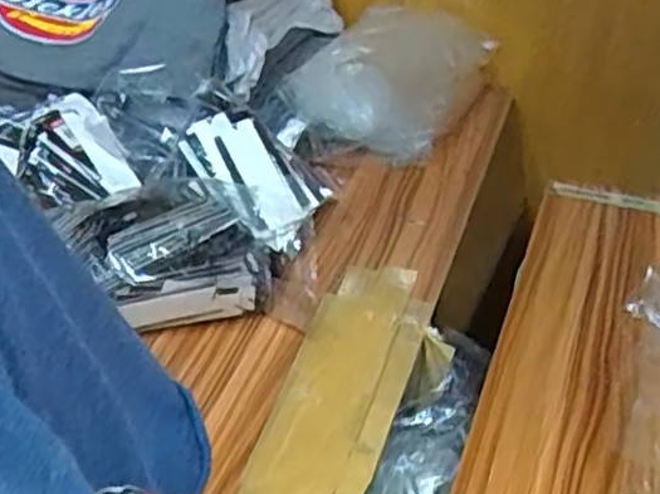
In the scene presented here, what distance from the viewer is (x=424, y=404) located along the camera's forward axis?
2.526 feet

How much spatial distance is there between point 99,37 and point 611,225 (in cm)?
65.5

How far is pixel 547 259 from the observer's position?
1.065 meters

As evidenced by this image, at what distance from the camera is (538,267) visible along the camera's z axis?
1.078m

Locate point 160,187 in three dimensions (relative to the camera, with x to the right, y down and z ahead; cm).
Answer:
(-18.2, -6.3, 86.1)

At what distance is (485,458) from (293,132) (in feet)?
1.586

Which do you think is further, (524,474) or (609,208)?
(609,208)

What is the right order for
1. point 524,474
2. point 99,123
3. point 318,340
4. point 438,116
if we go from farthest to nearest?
point 438,116, point 99,123, point 318,340, point 524,474

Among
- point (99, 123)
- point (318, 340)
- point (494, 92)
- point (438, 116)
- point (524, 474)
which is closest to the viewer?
point (524, 474)

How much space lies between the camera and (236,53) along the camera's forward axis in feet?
3.092

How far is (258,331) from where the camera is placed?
2.518 ft

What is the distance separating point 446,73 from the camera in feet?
3.663

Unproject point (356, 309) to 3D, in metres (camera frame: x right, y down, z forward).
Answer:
(0.027, 0.064, 0.813)

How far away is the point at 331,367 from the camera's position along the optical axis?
72.6cm

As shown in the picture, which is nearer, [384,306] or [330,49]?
[384,306]

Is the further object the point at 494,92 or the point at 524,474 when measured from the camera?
the point at 494,92

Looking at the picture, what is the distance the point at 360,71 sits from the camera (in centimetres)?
97.5

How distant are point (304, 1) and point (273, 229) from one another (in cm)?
46.7

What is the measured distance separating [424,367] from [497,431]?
13.1 cm

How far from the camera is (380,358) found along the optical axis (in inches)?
28.88

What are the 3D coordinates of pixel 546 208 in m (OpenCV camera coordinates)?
(0.271, -0.047, 1.030)

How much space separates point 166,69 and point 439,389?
0.448 meters

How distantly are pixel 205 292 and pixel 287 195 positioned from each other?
0.161 metres
